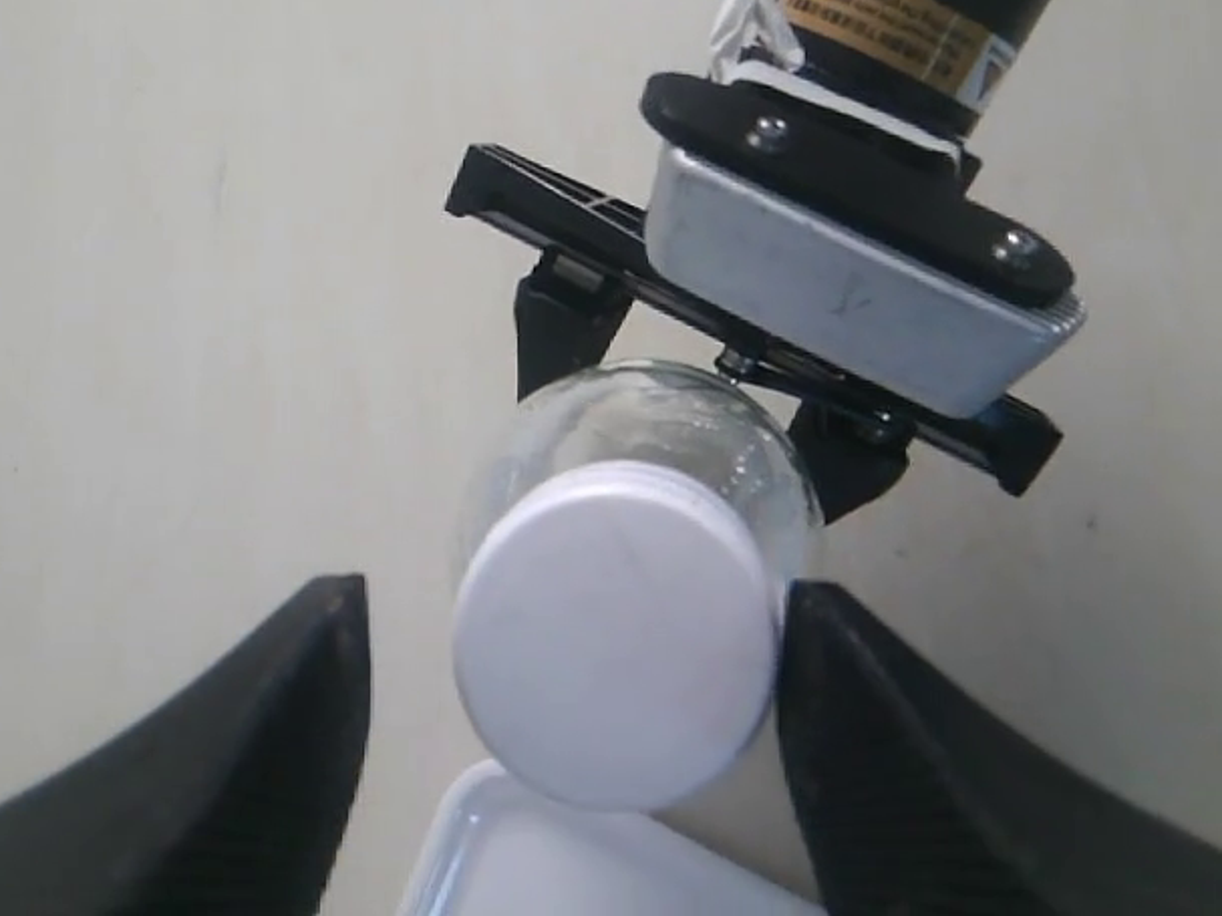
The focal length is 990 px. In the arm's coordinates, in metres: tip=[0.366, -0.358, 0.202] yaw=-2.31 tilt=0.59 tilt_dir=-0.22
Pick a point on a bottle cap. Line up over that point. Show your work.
Bottle cap: at (615, 655)
Where the gripper would land: (587, 652)
Error right in the picture ≈ 0.004 m
Error up in the picture ≈ 0.000 m
Picture right, in the arm's axes = (cos(yaw), sin(yaw)) = (cos(-2.31), sin(-2.31)) = (-0.674, -0.739)
Picture up, in the arm's axes = (-sin(yaw), cos(yaw)) = (0.739, -0.674)
Move = error right × picture right + error up × picture up = 0.004 × (-0.674, -0.739) + 0.000 × (0.739, -0.674) = (-0.003, -0.003) m
Target = tip + move = (0.366, -0.358) + (-0.003, -0.003) = (0.363, -0.361) m
Length of the move = √((-0.003)² + (-0.003)²) = 0.004 m
Lined up already (within 0.02 m)? 0.004 < 0.02, so yes
